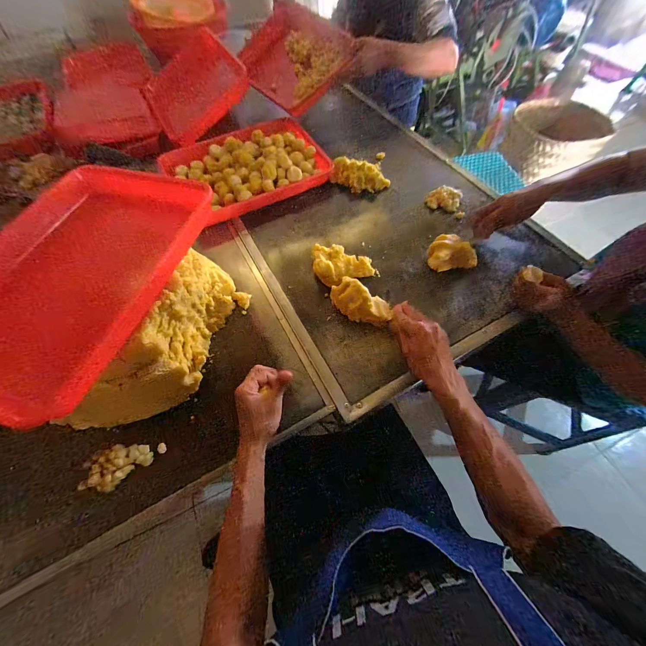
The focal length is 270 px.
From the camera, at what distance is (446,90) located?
1.621 meters

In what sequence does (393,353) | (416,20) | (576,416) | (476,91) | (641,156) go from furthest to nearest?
(476,91)
(576,416)
(416,20)
(641,156)
(393,353)

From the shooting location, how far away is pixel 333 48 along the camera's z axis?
77.8cm

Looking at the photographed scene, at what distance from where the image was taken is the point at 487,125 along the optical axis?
5.263 ft

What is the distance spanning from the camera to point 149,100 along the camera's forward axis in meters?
0.890

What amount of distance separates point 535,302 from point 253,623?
63.9cm

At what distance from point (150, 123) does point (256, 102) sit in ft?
1.037

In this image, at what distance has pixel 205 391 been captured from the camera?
0.491m

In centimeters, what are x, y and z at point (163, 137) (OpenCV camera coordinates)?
(-46.6, -54.0, 79.0)

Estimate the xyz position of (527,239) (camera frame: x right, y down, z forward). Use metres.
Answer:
(0.458, -0.186, 0.606)

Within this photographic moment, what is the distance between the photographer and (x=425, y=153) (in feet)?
2.513

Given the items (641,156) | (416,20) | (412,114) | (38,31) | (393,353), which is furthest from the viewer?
(38,31)

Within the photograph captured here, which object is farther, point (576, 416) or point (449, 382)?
point (576, 416)

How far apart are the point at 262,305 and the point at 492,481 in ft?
1.574

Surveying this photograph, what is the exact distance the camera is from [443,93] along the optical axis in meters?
1.642

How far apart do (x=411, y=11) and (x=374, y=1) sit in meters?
0.133

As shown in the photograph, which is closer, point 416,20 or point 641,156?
point 641,156

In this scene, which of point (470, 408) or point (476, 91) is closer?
point (470, 408)

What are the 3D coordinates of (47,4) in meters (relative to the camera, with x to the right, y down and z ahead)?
(-1.192, -1.377, 1.173)

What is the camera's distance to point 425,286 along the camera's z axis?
56.7 centimetres

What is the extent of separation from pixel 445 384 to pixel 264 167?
2.094ft

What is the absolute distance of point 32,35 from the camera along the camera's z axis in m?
1.181

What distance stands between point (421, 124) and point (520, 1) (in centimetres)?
63.2
